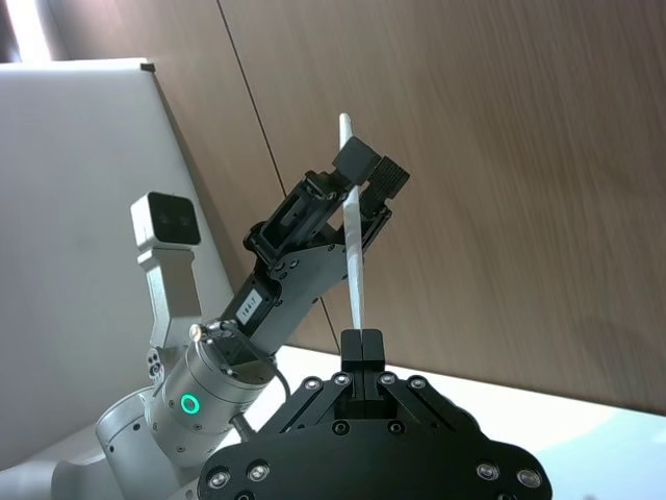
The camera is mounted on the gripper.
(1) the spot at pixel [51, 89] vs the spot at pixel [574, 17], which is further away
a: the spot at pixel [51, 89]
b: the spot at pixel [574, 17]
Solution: a
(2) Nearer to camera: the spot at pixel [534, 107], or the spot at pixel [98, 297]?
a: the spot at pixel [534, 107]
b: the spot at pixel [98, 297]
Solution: a
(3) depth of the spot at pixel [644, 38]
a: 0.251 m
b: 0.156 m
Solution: a
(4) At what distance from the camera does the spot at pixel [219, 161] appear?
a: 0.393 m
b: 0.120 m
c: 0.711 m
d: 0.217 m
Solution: c
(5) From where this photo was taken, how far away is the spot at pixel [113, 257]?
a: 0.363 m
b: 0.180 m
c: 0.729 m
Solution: c
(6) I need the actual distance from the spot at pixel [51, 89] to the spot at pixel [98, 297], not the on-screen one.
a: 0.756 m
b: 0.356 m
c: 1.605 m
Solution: b
